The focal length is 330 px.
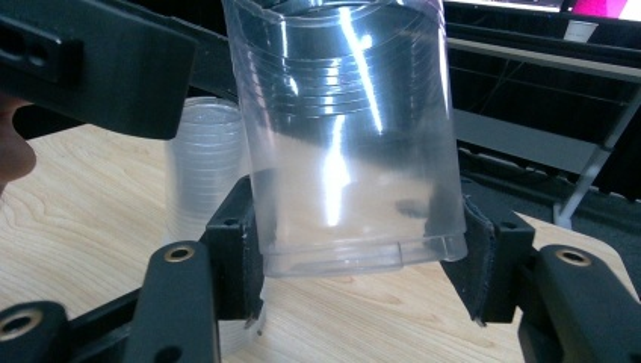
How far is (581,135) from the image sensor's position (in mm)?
1657

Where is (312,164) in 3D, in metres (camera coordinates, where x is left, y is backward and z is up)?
(0.002, -0.070, 0.004)

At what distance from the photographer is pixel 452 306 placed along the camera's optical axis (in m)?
0.32

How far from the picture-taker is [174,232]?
7.51 inches

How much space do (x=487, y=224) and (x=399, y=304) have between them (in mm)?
265

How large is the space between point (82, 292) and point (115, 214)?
0.11 m

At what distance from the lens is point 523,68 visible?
1.62 m

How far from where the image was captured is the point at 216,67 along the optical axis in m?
0.14

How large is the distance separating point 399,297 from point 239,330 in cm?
15.6

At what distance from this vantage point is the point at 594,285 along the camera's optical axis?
0.06 metres

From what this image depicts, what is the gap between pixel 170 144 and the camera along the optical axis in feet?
0.58

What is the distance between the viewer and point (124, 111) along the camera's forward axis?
6.2 cm

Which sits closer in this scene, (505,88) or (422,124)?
(422,124)

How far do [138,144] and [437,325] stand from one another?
1.616 feet

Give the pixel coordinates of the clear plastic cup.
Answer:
[343,136]

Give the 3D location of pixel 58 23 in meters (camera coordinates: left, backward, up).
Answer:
(0.048, -0.059, 0.029)

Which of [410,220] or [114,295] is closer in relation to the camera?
[410,220]

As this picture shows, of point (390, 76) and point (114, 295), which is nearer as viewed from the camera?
point (390, 76)
